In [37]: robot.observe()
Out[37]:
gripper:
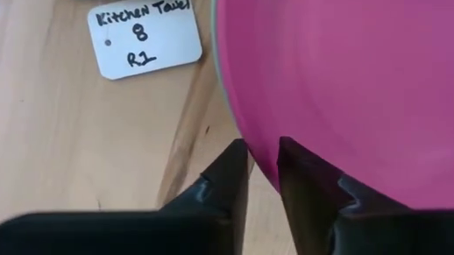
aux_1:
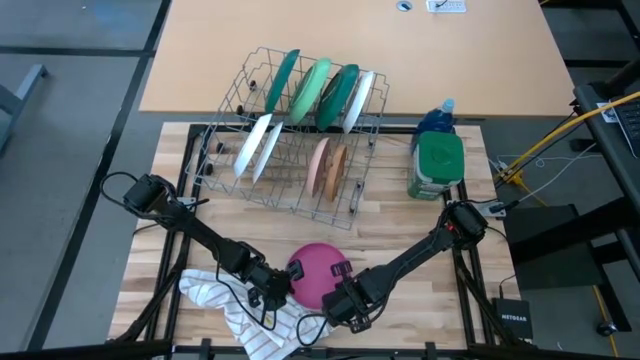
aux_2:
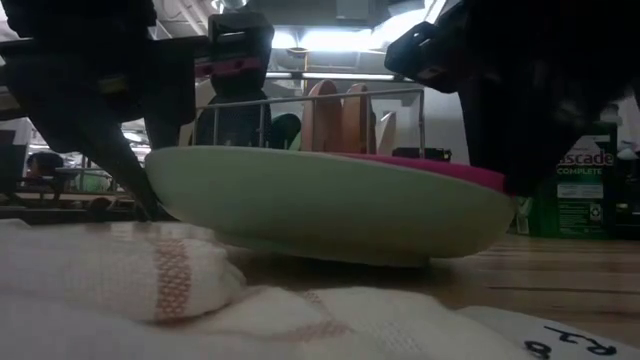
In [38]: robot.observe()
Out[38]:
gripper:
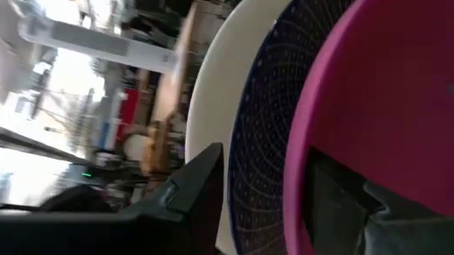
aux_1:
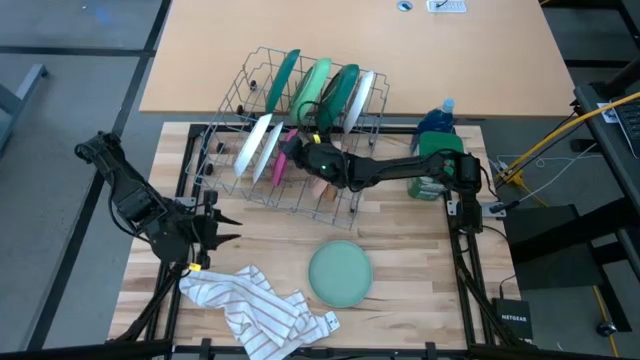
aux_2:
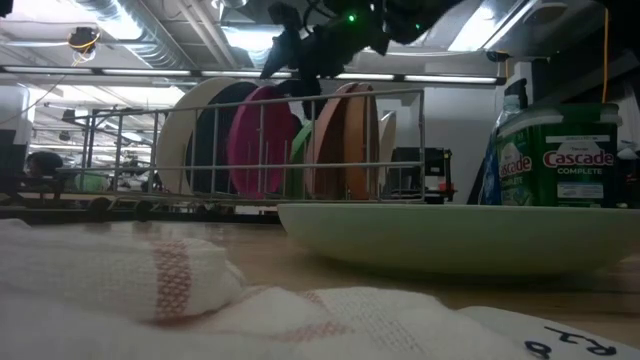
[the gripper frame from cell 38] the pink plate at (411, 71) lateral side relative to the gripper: Right
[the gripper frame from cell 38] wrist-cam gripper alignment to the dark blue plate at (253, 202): 0 cm to the left, then 3 cm down
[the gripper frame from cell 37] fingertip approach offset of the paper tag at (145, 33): 5 cm
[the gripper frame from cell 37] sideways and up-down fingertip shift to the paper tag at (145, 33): 5 cm to the left, then 4 cm up
